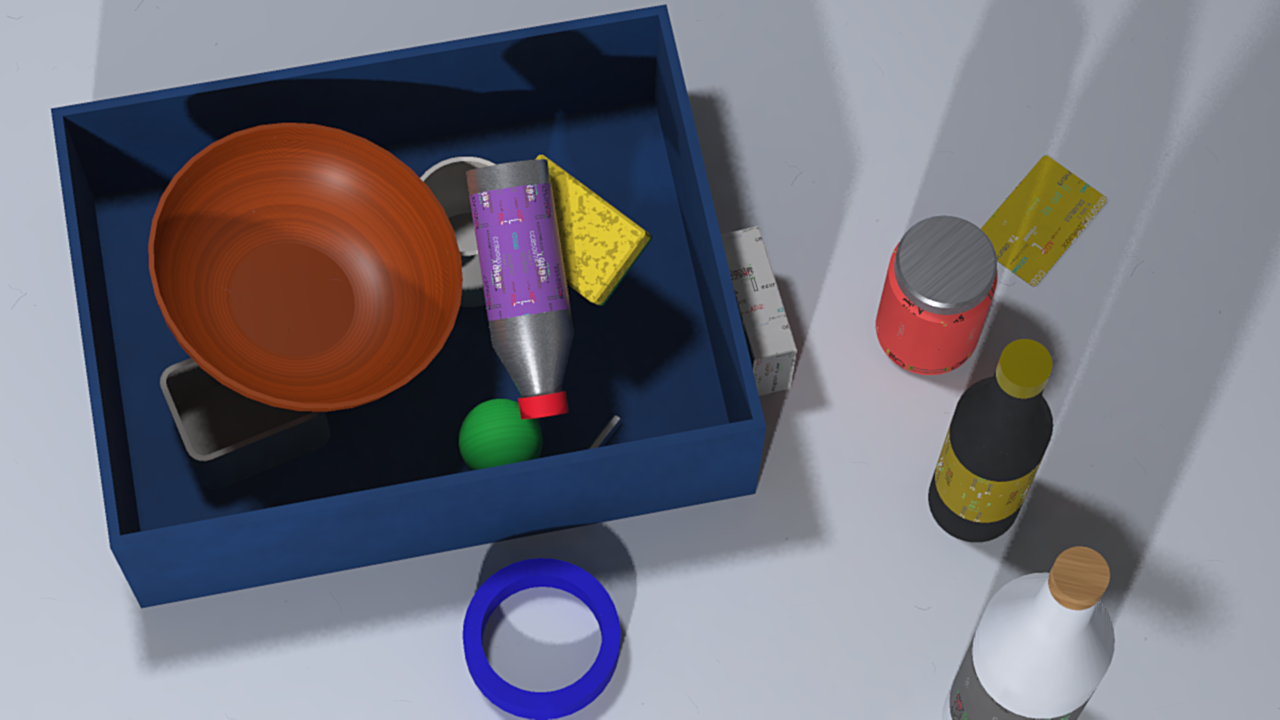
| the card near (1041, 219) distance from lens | 1.84 m |
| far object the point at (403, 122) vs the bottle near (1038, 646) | the point at (403, 122) |
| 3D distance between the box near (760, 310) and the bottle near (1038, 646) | 0.34 m |
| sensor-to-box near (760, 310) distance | 1.74 m |
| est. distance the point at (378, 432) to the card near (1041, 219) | 0.47 m |
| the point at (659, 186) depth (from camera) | 1.85 m |
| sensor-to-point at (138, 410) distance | 1.78 m |
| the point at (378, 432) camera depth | 1.77 m |
